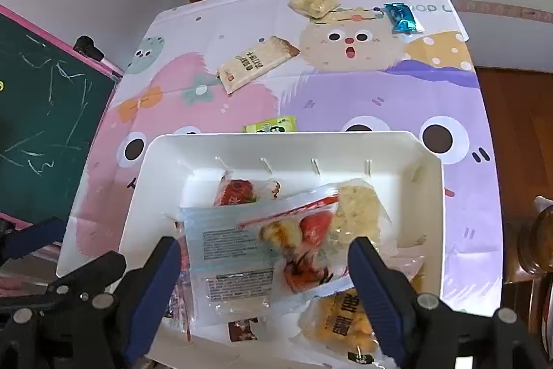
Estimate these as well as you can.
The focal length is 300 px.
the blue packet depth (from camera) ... 39.2 cm.
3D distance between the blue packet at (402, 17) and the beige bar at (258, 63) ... 24.4 cm.
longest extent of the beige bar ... 12.6 cm.
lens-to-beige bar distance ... 44.9 cm.
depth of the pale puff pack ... 45.7 cm.
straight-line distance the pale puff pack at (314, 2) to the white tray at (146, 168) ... 38.2 cm.
